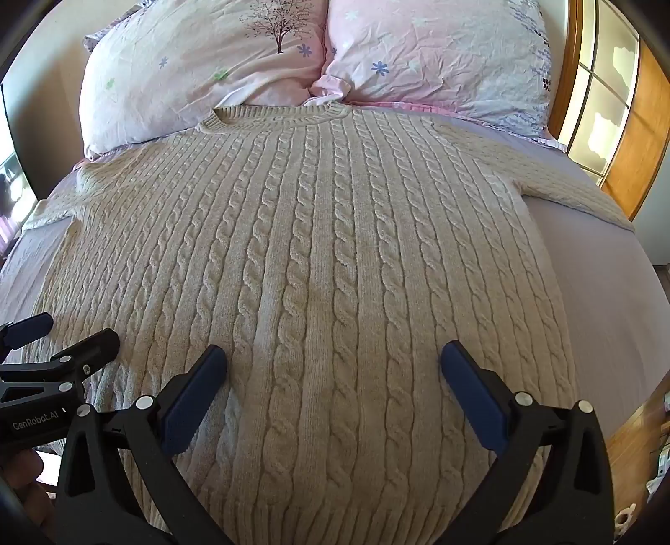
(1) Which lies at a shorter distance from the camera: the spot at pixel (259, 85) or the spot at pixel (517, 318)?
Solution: The spot at pixel (517, 318).
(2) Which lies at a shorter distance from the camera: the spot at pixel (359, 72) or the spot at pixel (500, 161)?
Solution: The spot at pixel (500, 161).
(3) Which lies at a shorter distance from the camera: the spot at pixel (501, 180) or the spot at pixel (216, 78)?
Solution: The spot at pixel (501, 180).
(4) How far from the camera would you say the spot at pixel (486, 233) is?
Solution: 16.7cm.
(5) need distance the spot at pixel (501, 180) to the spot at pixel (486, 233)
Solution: 10.3cm.
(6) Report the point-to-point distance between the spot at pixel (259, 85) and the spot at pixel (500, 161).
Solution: 36.2cm.
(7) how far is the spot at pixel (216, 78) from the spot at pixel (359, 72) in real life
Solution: 23.0cm.
